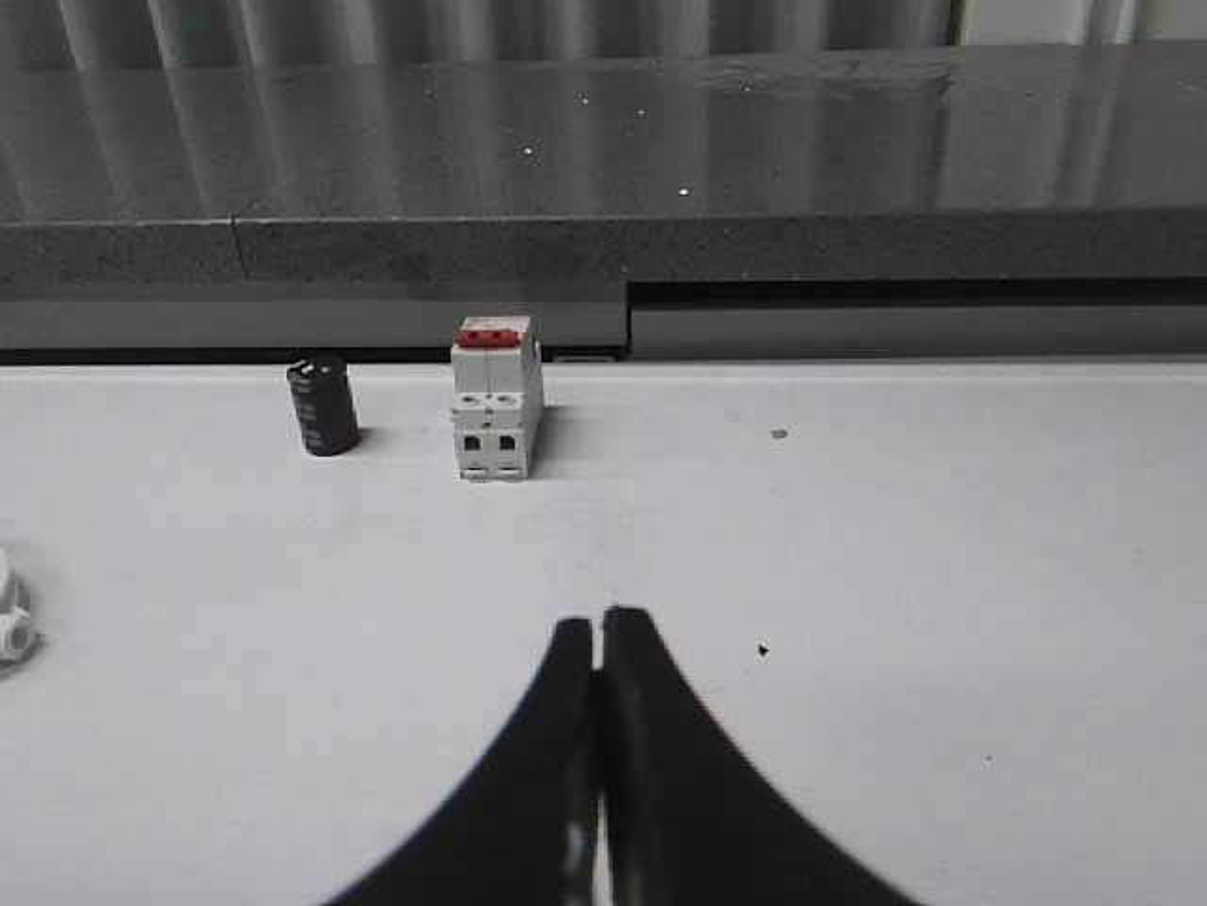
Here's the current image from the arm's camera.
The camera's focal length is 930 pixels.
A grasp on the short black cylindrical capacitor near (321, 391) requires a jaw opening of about 2.8 cm.
